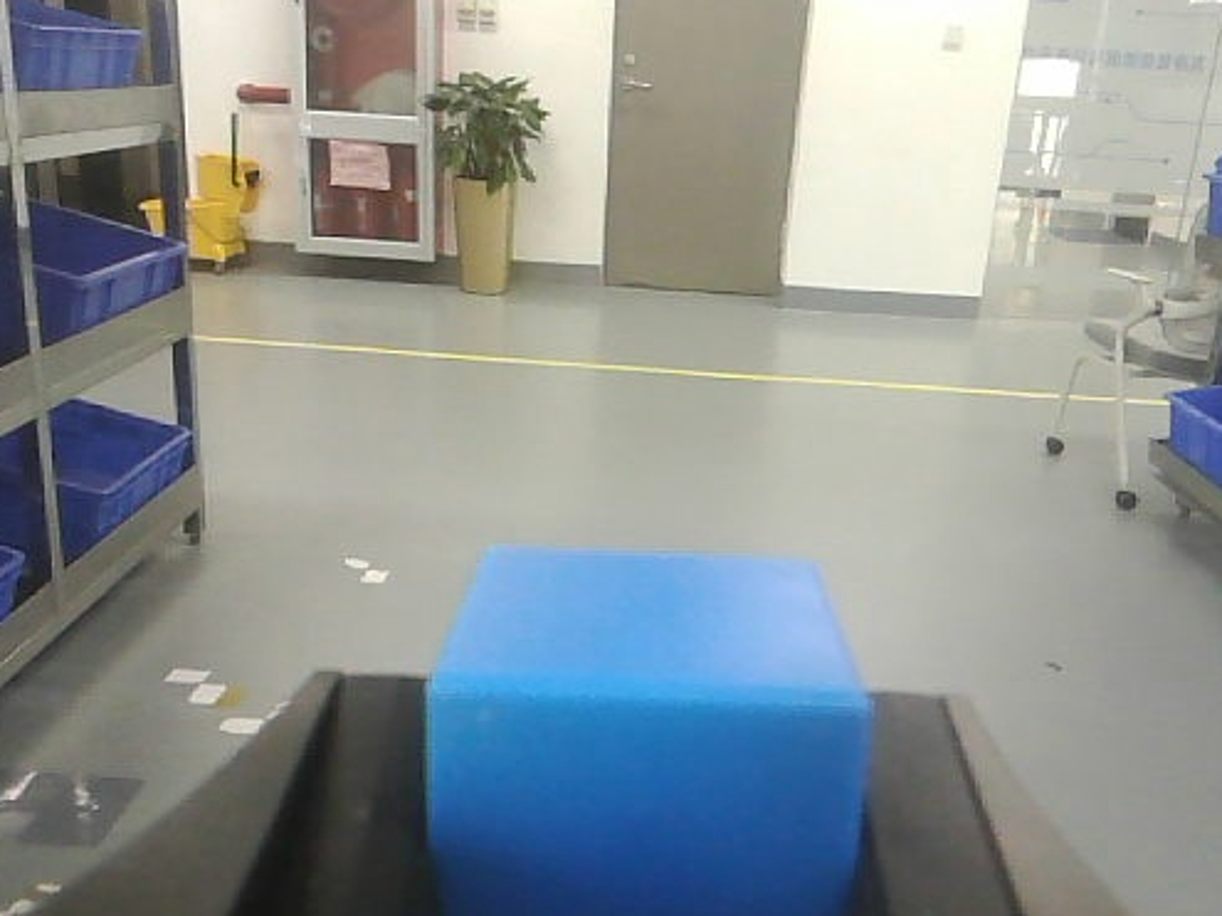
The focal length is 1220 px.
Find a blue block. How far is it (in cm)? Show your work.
Pixel: (648, 724)
Edges: (431, 801), (860, 818)
Apparent size = √((860 - 431)² + (818 - 801)²) = 429 px
Actual size ≈ 3.2 cm
Distance from the camera = focal length × actual size / apparent size = 1220 × 3.2 / 429 = 9.1 cm
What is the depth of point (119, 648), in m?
2.180
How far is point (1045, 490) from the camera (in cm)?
322.7
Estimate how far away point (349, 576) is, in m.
2.511
